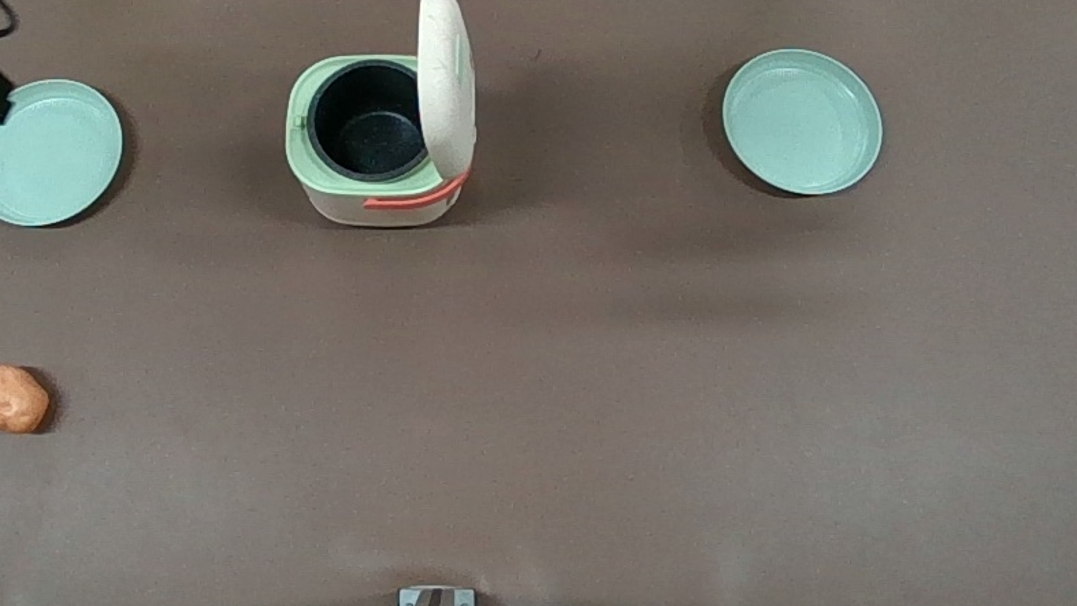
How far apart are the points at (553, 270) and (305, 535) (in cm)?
41.5
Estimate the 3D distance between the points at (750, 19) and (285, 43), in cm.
62.5
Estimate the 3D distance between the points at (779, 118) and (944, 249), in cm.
24.9
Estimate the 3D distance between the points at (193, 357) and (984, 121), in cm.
103.5
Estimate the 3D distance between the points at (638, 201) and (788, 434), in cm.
31.5
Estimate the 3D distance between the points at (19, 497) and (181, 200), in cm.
38.3
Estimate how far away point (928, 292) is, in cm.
107.4
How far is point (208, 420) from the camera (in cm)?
104.4
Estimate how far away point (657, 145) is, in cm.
114.9
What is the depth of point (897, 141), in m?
1.140
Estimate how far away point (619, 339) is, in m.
1.062
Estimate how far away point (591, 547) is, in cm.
98.2
